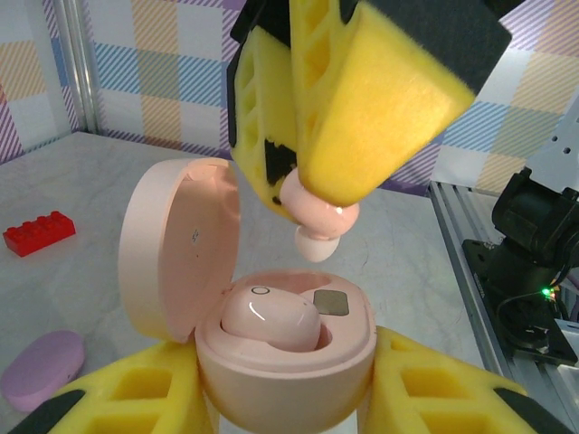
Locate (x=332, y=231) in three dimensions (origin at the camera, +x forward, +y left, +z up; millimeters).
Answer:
(87, -12, -3)

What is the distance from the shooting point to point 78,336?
0.29 metres

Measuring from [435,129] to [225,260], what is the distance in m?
0.06

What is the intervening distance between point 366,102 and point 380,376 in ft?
0.17

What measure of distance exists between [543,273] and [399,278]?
14.9 centimetres

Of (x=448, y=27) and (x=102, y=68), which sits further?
(x=102, y=68)

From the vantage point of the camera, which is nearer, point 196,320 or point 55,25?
point 196,320

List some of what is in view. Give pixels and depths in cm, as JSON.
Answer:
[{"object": "red brick", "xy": [39, 231], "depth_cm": 40.6}, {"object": "pink charging case", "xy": [288, 366], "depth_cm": 6.0}, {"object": "purple oval case", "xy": [41, 366], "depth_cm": 26.4}]

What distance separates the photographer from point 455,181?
2.295ft

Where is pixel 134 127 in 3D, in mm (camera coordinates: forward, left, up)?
(778, 330, 201)

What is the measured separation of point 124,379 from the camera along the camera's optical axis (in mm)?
64

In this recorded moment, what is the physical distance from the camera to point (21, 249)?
0.39m

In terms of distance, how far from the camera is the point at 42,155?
0.61 metres

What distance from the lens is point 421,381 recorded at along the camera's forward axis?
6.8 cm

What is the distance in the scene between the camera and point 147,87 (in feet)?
2.39

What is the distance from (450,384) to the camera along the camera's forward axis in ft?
0.21

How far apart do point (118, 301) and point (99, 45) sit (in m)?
0.59

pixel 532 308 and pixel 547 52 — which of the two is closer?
pixel 532 308
